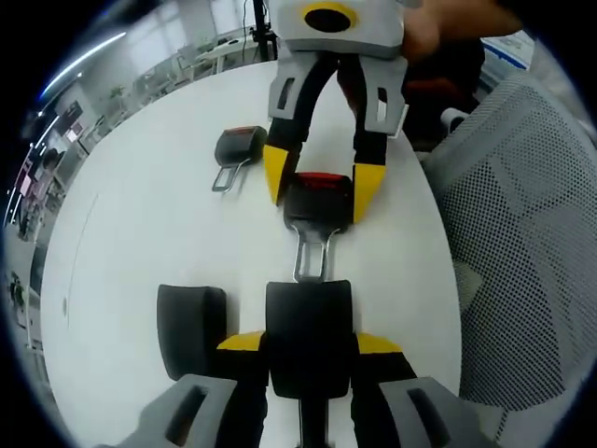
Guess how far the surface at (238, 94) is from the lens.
About 27.6 cm.
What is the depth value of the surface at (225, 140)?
About 17.8 cm.
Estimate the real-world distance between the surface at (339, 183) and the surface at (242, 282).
About 10.4 cm.
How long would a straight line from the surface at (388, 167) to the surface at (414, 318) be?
About 14.4 cm.
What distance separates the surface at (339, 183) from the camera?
About 14.2 cm.
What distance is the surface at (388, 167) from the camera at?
About 18.1 cm.
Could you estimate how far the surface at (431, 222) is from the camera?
About 15.5 cm.
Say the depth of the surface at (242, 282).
About 14.2 cm.
